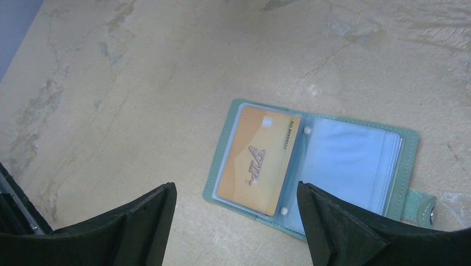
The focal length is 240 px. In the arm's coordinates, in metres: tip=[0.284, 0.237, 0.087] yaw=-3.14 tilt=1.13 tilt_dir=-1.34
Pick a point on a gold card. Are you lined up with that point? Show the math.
Gold card: pixel (254, 173)
Spot straight below the gripper: (268, 202)
Offset right in the image ~ -0.011 m
Offset up in the image ~ 0.024 m
Image right, in the arm's axes = (cos(yaw), sin(yaw)) = (cos(-3.14), sin(-3.14)) = (-1.000, -0.002)
Image up, in the arm's axes = (-sin(yaw), cos(yaw)) = (0.002, -1.000)
Move = offset right * image right + offset up * image up = -0.011 * (-1.000, -0.002) + 0.024 * (0.002, -1.000) = (0.011, -0.024) m
Goal = tip + move = (0.284, 0.237) + (0.011, -0.024) = (0.295, 0.213) m
Length of the move = sqrt(0.011**2 + (-0.024)**2) = 0.026 m
Lined up (within 0.02 m)? 0.026 >= 0.02, so no
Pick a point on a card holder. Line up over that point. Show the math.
Card holder: pixel (352, 157)
Spot straight below the gripper: (268, 202)
Offset right in the image ~ 0.068 m
Offset up in the image ~ 0.030 m
Image right, in the arm's axes = (cos(yaw), sin(yaw)) = (cos(-3.14), sin(-3.14)) = (-1.000, -0.002)
Image up, in the arm's axes = (-sin(yaw), cos(yaw)) = (0.002, -1.000)
Move = offset right * image right + offset up * image up = 0.068 * (-1.000, -0.002) + 0.030 * (0.002, -1.000) = (-0.068, -0.030) m
Goal = tip + move = (0.284, 0.237) + (-0.068, -0.030) = (0.216, 0.207) m
Length of the move = sqrt((-0.068)**2 + (-0.030)**2) = 0.074 m
Lined up to begin with (within 0.02 m)? 0.074 >= 0.02, so no
